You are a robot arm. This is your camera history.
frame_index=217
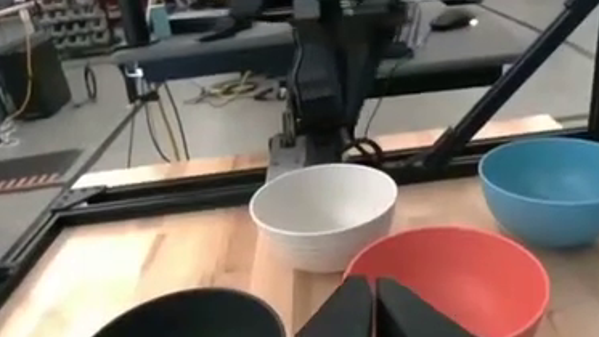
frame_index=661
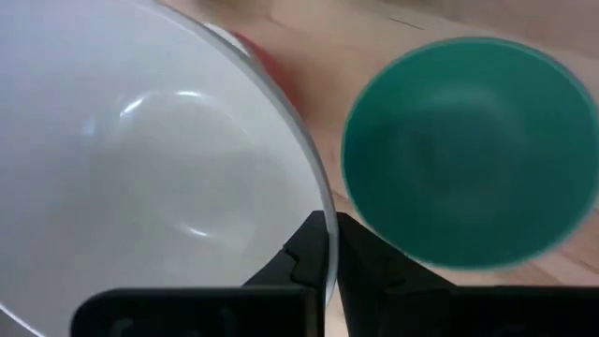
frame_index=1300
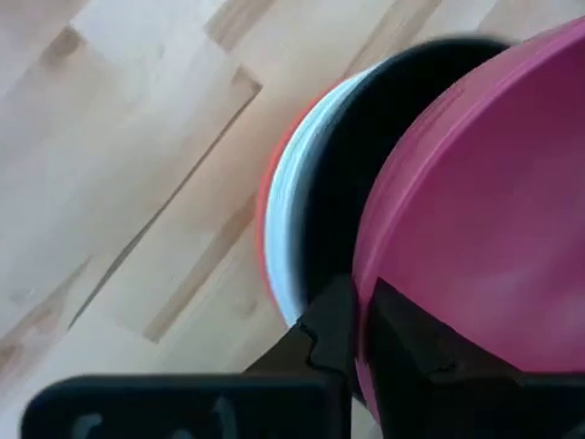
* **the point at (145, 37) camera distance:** 8.1in
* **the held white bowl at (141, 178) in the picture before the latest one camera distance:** 5.8in
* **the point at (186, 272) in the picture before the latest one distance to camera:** 5.8in
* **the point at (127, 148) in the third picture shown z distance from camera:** 8.3in
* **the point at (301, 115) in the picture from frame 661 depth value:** 12.4in
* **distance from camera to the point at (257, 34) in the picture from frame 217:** 38.1in
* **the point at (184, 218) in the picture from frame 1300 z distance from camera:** 8.9in
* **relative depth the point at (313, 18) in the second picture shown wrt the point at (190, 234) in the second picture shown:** 5.5in
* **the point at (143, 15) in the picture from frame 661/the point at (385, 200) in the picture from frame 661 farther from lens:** the point at (385, 200) in the picture from frame 661
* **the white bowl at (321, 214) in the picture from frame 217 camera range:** 22.5in
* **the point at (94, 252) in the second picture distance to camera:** 5.7in
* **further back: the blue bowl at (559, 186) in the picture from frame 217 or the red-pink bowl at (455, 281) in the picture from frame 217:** the blue bowl
